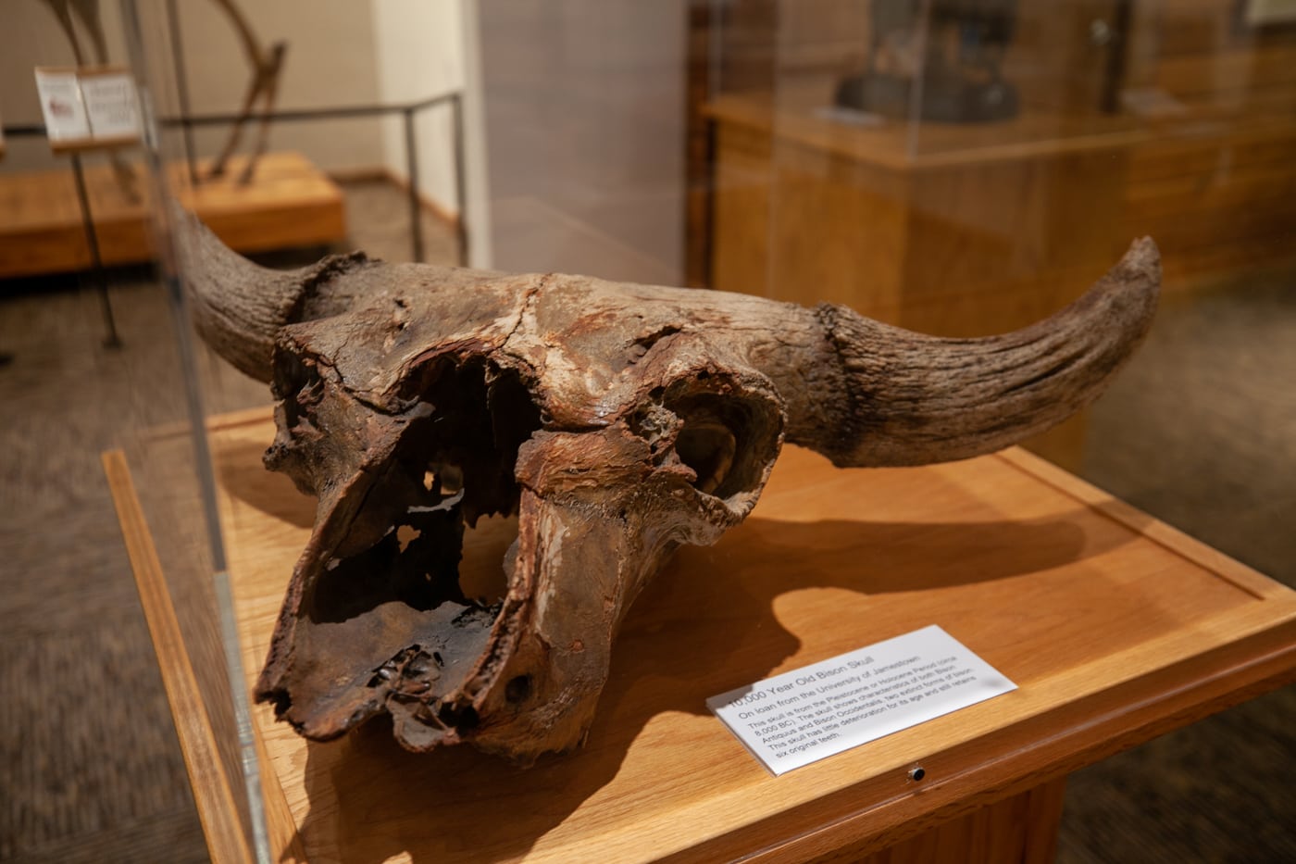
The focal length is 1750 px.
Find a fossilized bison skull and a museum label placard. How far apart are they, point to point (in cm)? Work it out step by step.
Fossilized bison skull: at (567, 458), depth ≈ 108.1 cm
Museum label placard: at (857, 696), depth ≈ 119.7 cm
Gap across the image ≈ 25.4 cm
Depth gap = 119.7 − 108.1 = 11.6 cm
Total distance = √(gap across the image² + depth gap²) = √(25.4² + 11.6²) = 27.9 cm
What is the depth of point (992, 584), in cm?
133.9
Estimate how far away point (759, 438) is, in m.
1.188
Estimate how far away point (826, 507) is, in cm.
145.3
